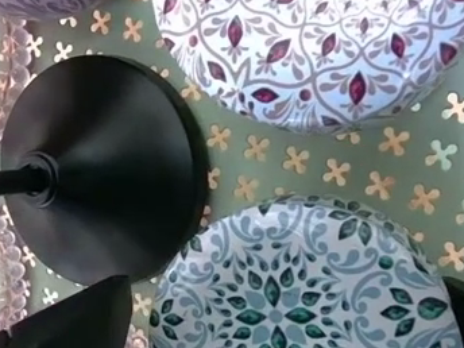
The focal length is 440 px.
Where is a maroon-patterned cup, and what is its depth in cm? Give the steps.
Pixel: (316, 31)
Opposite edges: (170, 51), (463, 51)
Apparent size = 463 - 170 = 293 px
Real size: about 5.0 cm
Distance from the camera = focal length * real size / apparent size = 440 * 5.0 / 293 = 7.5 cm
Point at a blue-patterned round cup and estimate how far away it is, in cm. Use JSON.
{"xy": [301, 328], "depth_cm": 8.2}
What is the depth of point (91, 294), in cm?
9.2
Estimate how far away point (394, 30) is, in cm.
6.7
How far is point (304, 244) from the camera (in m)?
0.08
